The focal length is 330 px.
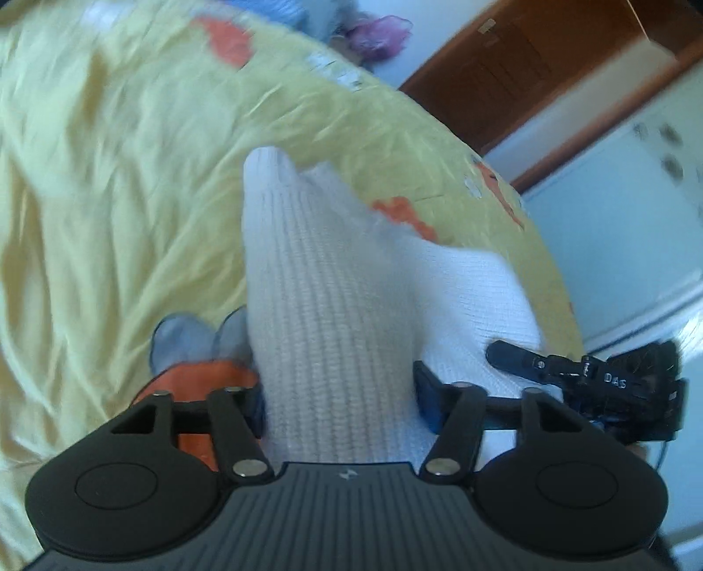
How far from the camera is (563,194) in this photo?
117.2cm

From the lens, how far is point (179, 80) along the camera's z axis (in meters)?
0.21

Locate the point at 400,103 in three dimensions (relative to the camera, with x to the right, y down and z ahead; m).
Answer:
(0.089, -0.319, 0.483)

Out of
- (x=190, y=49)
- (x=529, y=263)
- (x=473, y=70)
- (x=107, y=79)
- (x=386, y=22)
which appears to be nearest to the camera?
(x=107, y=79)

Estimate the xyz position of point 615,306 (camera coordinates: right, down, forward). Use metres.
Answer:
(0.916, 0.045, 0.846)

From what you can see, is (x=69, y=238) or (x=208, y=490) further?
(x=69, y=238)

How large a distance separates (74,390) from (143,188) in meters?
0.12

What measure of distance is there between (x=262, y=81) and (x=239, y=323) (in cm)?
26.3

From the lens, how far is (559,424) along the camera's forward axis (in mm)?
73

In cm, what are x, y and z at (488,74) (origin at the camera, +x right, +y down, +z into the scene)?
(100.3, -155.1, 179.4)

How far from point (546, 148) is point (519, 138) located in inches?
10.26

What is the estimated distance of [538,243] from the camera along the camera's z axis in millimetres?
622

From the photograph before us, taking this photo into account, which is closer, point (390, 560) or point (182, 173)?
point (390, 560)

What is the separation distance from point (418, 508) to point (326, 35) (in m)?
1.78

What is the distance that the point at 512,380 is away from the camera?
0.20m

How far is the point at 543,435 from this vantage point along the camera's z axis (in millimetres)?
64

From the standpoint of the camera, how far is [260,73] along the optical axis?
0.28 m

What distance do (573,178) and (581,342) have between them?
0.96 metres

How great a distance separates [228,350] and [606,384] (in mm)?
231

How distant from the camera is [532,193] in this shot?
1300 millimetres

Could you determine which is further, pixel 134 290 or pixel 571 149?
pixel 571 149

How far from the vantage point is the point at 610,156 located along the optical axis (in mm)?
970

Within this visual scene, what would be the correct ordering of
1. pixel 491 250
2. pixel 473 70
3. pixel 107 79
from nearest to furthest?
pixel 107 79
pixel 491 250
pixel 473 70
